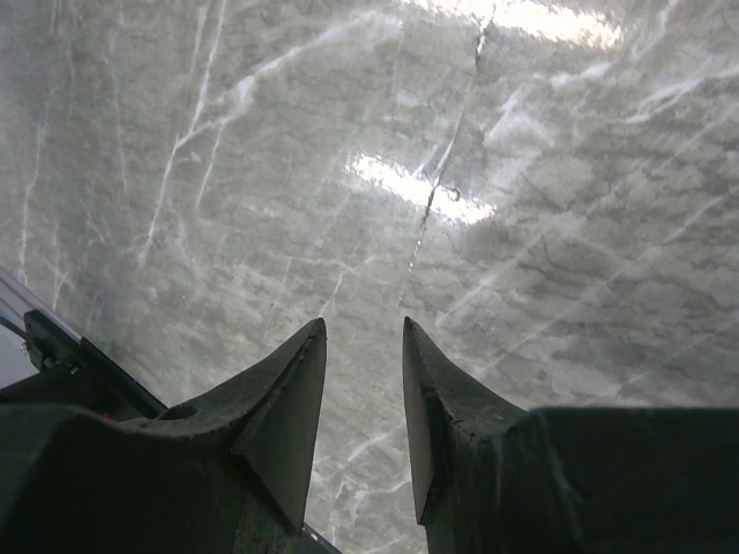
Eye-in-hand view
Looking through the camera, the surface at [304, 147] is about 0.219 metres away.
The depth of the surface at [650, 44] is 0.138 metres.
Between the surface at [510, 268] and the surface at [375, 472], the one closer to the camera is the surface at [510, 268].
